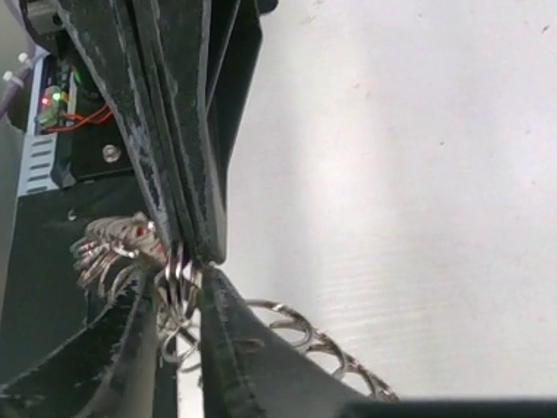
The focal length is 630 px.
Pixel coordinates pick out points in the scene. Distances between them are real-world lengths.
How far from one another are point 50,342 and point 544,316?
0.990 ft

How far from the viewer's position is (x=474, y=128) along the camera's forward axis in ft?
1.452

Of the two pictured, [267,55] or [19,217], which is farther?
[267,55]

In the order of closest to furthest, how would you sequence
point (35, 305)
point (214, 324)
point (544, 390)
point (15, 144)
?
1. point (214, 324)
2. point (544, 390)
3. point (35, 305)
4. point (15, 144)

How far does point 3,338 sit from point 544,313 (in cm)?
33.9

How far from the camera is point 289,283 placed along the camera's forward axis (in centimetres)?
40.5

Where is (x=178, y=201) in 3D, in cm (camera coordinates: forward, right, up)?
(16.1, -2.6, 0.2)

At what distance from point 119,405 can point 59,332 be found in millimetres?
366

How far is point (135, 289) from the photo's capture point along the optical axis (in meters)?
0.124

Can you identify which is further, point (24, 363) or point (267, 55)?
point (267, 55)

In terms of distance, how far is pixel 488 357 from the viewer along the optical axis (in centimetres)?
36.9

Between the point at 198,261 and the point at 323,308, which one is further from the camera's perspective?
the point at 323,308

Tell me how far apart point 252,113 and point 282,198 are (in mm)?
78

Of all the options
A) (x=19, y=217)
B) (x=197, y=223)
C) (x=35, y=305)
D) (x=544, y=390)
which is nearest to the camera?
(x=197, y=223)

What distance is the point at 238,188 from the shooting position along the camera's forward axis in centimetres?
44.7

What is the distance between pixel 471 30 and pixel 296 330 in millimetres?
258

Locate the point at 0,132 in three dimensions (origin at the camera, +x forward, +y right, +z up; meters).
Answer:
(0.508, -0.235, 0.065)

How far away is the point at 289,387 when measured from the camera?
3.19 inches

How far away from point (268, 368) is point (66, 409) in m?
0.029

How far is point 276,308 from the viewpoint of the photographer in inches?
15.38

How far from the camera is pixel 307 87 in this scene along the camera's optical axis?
480 millimetres

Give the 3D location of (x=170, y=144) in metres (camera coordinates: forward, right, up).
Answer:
(0.154, -0.027, 0.016)

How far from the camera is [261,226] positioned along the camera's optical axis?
1.405 ft
